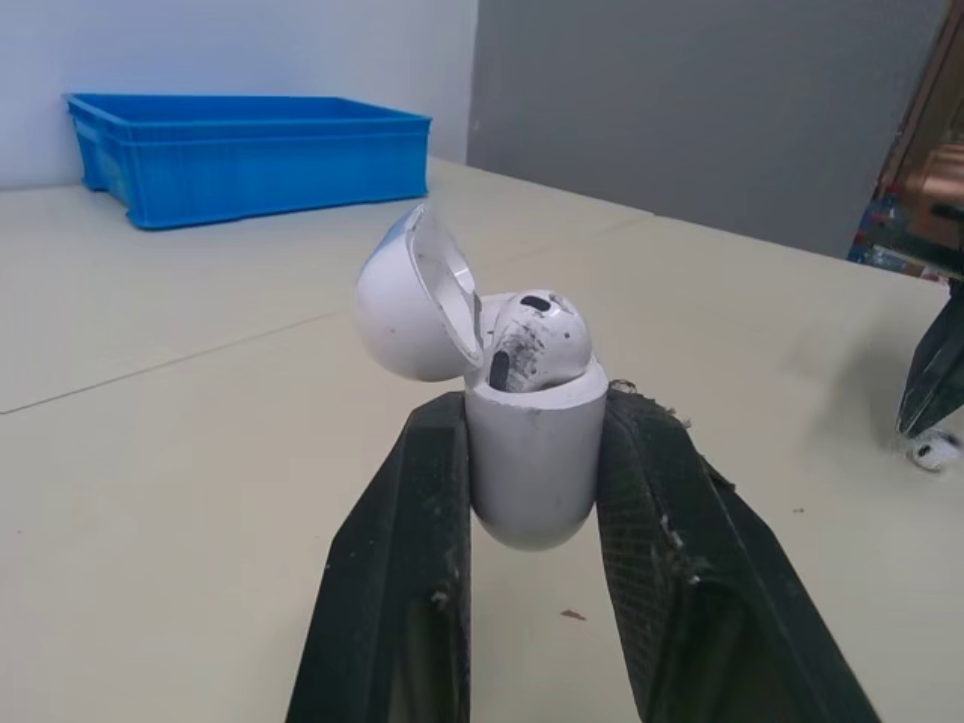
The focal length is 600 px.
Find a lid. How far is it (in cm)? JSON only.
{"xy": [416, 302], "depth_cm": 7.5}
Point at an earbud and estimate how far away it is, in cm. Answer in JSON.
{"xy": [539, 335], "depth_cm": 7.7}
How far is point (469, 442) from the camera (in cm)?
8.2
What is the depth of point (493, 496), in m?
0.082
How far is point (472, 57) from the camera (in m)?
0.915
